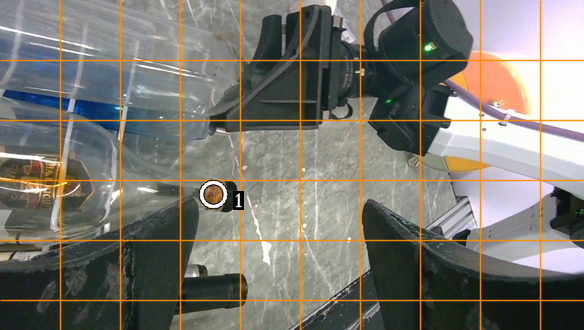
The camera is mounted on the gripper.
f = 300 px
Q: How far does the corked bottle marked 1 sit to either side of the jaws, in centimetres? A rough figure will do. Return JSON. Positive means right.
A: {"right_cm": -6}
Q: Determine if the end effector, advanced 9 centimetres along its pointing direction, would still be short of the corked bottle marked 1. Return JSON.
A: {"result": false}
